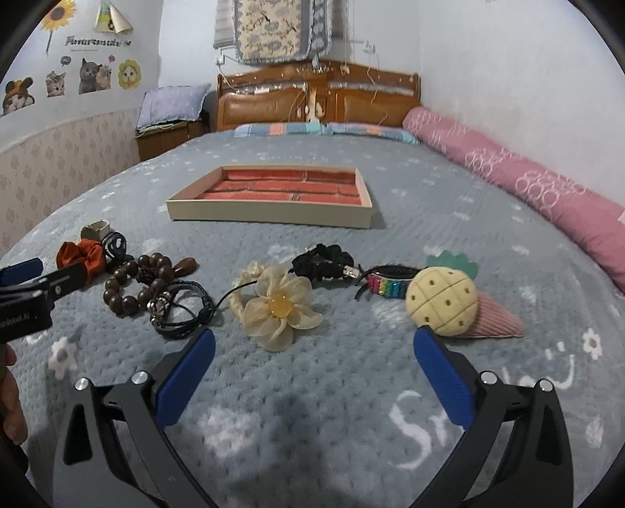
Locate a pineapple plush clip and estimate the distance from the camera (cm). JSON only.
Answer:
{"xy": [449, 301], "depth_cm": 15.6}

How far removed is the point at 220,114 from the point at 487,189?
2.02 m

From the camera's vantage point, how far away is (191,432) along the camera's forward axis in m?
0.10

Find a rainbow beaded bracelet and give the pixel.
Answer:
(389,287)

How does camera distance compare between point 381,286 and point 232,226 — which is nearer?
point 381,286

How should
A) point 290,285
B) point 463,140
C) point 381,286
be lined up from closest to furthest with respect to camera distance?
point 290,285 → point 381,286 → point 463,140

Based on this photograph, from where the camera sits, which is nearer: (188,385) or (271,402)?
(188,385)

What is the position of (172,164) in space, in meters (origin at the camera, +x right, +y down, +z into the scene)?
(-0.552, -0.362, 0.776)

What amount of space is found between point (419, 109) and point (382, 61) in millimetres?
608

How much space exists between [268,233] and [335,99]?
6.068ft

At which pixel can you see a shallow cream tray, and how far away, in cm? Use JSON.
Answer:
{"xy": [270, 213], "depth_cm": 33.9}

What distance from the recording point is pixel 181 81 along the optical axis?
1602 mm

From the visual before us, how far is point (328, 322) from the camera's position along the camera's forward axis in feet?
0.64

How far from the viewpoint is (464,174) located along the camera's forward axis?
0.72m

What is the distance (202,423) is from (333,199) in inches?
15.65

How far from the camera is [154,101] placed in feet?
4.76

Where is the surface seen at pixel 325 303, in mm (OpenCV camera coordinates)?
(11, 43, 218)

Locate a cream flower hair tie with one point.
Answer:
(279, 305)

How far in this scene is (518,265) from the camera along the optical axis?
256mm

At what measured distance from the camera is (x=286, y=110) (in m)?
1.68

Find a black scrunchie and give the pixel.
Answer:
(324, 260)

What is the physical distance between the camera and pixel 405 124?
1585mm
